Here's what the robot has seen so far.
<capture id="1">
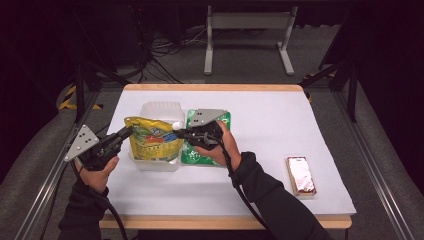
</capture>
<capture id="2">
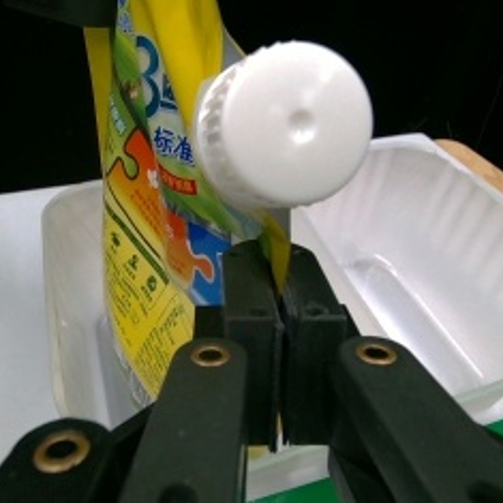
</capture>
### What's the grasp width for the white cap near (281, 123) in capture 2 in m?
About 0.030 meters.

